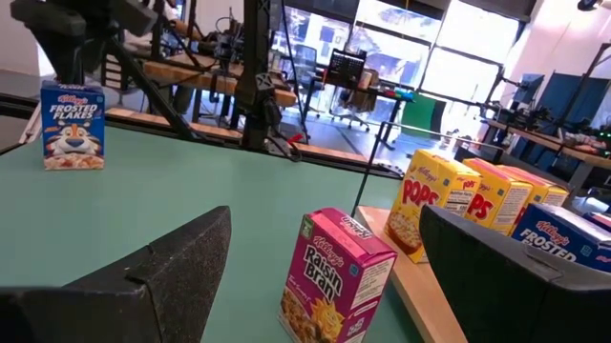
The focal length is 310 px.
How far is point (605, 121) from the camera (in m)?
3.153
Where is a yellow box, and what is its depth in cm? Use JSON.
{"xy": [440, 184], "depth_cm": 35.0}
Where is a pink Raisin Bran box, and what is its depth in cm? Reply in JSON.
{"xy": [342, 262], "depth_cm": 23.8}
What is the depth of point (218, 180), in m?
0.604
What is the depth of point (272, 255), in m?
0.429
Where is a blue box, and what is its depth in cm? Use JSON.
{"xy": [552, 229], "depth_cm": 27.6}
